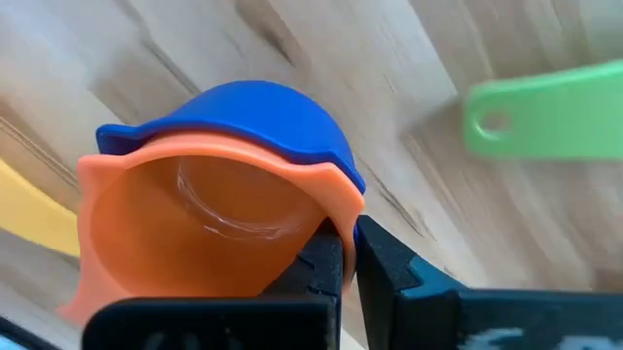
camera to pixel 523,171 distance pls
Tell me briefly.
The camera sees pixel 523,171 at a depth of 0.159 metres.
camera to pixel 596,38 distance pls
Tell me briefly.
The camera sees pixel 596,38 at a depth of 0.129 metres.
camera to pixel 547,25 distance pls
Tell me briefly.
The camera sees pixel 547,25 at a depth of 0.127 metres.
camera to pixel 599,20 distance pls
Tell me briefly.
The camera sees pixel 599,20 at a depth of 0.126 metres.
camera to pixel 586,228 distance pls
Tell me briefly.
The camera sees pixel 586,228 at a depth of 0.175 metres.
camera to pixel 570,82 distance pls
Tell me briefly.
The camera sees pixel 570,82 at a depth of 0.109 metres.
